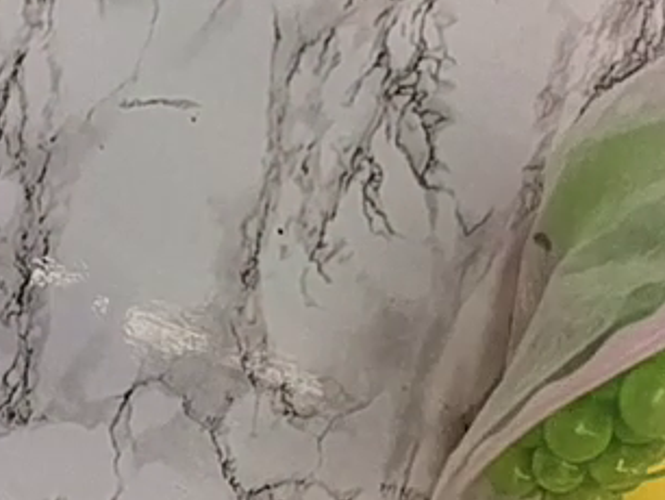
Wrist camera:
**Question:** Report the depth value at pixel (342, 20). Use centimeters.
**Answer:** 27.6

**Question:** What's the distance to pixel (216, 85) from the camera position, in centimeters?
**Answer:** 25.7

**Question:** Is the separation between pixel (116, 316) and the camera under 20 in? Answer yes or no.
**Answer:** yes

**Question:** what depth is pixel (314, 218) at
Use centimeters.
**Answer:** 27.5

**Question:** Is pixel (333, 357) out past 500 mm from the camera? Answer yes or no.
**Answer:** no

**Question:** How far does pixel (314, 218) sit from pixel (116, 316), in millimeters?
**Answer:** 80

